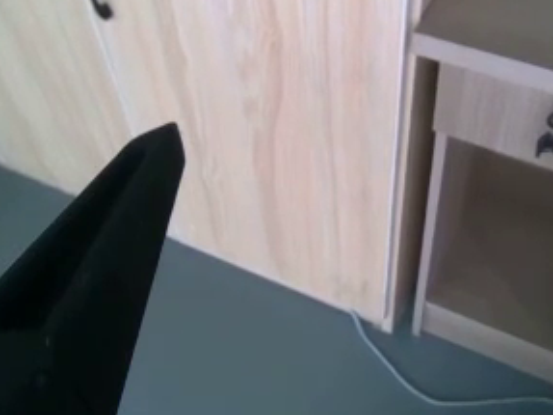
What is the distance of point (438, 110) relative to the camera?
704mm

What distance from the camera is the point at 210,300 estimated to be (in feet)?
3.981

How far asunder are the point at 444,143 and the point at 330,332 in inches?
20.39

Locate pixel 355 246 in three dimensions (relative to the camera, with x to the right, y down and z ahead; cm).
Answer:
(12.2, 5.9, 95.9)

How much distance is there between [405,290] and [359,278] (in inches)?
3.61

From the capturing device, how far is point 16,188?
4.565 feet

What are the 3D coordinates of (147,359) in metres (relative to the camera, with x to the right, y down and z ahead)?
(-0.217, 0.263, 1.157)

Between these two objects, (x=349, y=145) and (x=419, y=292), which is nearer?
(x=349, y=145)

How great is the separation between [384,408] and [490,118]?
0.594 meters

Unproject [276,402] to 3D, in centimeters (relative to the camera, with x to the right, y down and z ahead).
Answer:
(0.5, 32.8, 109.9)

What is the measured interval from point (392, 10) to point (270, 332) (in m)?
0.700

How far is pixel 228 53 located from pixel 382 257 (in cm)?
38.0

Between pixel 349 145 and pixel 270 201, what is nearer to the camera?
pixel 349 145

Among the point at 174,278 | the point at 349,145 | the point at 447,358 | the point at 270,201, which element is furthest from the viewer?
the point at 174,278

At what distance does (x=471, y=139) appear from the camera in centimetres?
70.5

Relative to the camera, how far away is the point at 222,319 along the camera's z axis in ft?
3.910

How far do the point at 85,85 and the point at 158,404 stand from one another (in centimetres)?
53.4

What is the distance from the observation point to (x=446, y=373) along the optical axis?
1094 mm

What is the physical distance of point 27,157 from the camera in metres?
1.280

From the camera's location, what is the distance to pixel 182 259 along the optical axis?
1265mm

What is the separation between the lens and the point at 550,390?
105.3 cm

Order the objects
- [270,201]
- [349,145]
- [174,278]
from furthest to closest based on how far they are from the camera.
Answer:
[174,278] → [270,201] → [349,145]

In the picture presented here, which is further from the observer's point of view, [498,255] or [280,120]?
[498,255]
